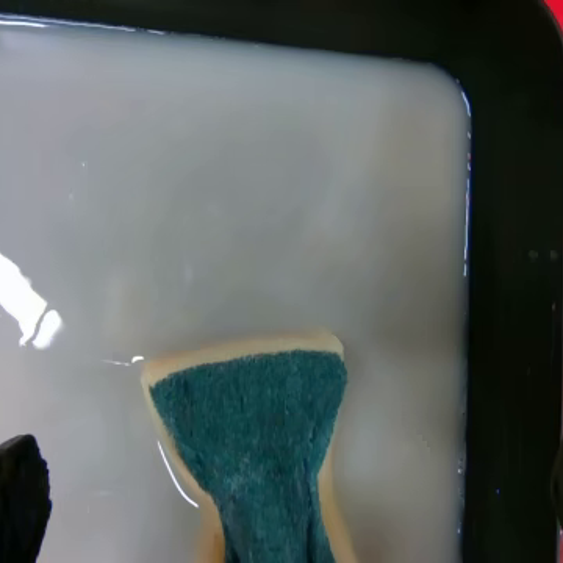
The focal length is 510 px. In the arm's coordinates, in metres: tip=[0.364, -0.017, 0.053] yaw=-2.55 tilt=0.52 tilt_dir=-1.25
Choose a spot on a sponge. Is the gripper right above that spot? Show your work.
Sponge: at (246, 393)
Where the gripper would land: (274, 417)
Offset right in the picture ≈ -0.008 m
Offset up in the picture ≈ 0.006 m
Picture right, in the arm's axes = (cos(yaw), sin(yaw)) = (cos(-2.55), sin(-2.55)) = (-0.830, -0.558)
Picture up, in the arm's axes = (-sin(yaw), cos(yaw)) = (0.558, -0.830)
Move = offset right * picture right + offset up * picture up = -0.008 * (-0.830, -0.558) + 0.006 * (0.558, -0.830) = (0.010, -0.001) m
New position = tip + move = (0.364, -0.017) + (0.010, -0.001) = (0.374, -0.018) m
Length of the move = sqrt(0.010^2 + (-0.001)^2) = 0.010 m
Lined up (within 0.02 m)? 0.010 < 0.02, so yes
